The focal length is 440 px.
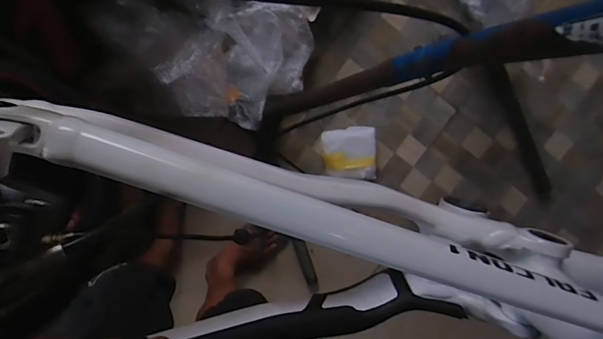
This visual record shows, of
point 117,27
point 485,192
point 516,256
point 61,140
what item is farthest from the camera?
point 485,192

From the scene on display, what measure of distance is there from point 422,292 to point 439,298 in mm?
16

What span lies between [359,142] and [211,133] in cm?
38.8

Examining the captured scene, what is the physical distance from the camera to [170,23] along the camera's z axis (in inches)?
41.22

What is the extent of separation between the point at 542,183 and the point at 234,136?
866mm

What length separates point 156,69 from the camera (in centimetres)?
105.3

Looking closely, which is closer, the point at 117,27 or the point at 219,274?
the point at 117,27

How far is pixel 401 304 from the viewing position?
406 mm

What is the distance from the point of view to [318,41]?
1.170m

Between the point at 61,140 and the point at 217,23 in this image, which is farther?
the point at 217,23

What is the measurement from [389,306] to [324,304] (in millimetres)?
59

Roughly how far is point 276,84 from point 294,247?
1.527ft

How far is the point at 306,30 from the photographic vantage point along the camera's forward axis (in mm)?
1123

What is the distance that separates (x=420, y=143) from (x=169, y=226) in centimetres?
71.7

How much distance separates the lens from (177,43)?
1060 mm

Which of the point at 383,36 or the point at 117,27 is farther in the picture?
the point at 383,36

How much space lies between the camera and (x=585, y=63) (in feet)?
4.029

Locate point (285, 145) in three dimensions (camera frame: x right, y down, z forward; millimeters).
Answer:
(-43, -65, 1210)

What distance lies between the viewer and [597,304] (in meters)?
0.281

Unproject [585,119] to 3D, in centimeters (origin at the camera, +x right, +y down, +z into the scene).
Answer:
(82.1, -14.3, 127.5)

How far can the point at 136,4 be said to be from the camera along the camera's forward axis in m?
1.008

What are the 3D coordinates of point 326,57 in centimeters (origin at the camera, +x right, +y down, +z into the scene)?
(6.7, -30.2, 118.9)

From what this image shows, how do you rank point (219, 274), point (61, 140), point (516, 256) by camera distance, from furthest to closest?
point (219, 274) → point (516, 256) → point (61, 140)
